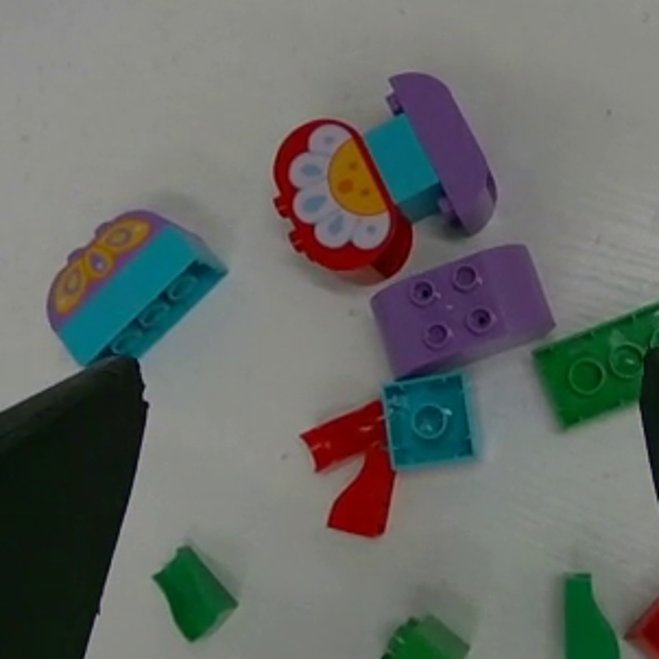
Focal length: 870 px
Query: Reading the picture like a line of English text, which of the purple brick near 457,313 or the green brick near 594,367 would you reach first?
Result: the purple brick
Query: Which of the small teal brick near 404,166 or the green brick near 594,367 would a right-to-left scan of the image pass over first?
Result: the green brick
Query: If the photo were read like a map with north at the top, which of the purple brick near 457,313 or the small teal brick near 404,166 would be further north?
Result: the small teal brick
